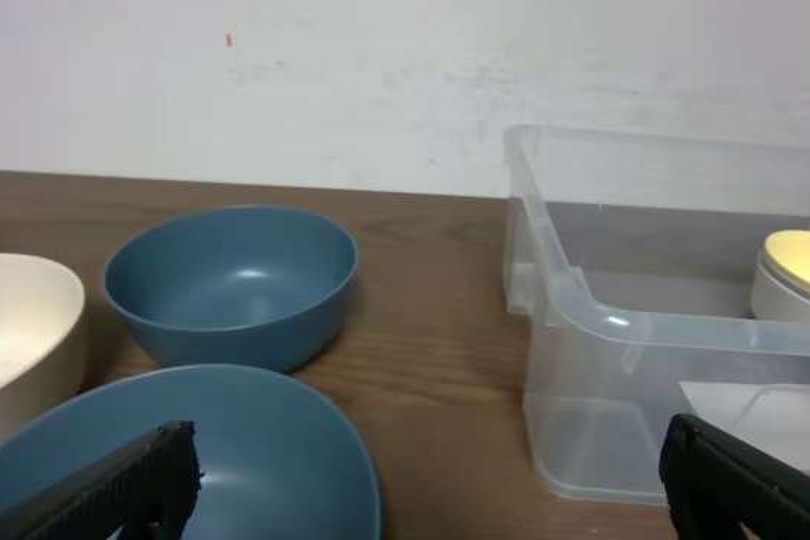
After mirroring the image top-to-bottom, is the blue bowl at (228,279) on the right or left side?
left
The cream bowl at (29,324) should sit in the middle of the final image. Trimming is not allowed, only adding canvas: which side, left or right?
left
